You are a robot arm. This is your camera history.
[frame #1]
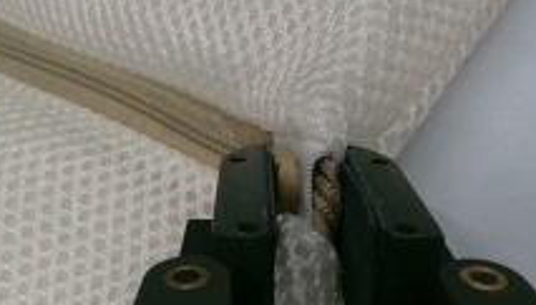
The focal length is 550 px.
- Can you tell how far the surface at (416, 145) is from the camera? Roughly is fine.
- 0.13 metres
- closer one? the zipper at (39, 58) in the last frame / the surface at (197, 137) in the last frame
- the surface at (197, 137) in the last frame
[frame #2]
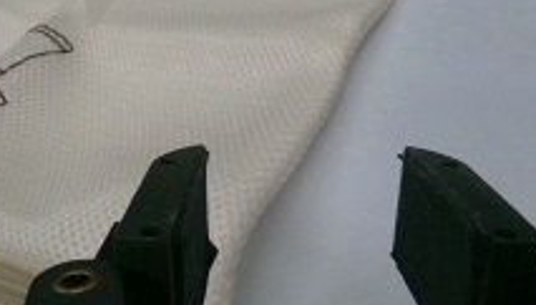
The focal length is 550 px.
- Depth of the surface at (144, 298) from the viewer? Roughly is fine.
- 0.08 metres
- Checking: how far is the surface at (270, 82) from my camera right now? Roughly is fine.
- 0.27 metres
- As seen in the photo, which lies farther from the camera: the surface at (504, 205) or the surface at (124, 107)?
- the surface at (124, 107)
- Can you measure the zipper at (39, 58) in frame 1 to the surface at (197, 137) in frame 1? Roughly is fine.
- 0.06 metres
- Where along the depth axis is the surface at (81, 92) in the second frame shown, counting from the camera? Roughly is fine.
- 0.30 metres
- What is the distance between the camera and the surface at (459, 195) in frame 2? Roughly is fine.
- 0.08 metres
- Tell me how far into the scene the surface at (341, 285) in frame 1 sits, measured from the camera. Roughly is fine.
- 0.09 metres
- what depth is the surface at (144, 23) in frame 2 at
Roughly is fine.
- 0.33 metres
